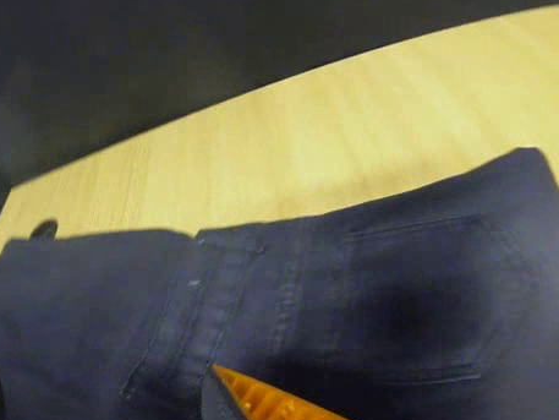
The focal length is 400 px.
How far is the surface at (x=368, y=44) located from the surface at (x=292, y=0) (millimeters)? 119 millimeters
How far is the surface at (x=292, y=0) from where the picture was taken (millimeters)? 371 millimeters
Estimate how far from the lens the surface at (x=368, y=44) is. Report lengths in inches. 17.4 inches
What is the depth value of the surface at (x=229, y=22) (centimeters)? 37.6 centimeters
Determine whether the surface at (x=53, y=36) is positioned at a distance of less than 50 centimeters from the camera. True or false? true
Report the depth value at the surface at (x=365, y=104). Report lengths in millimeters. 380 millimeters
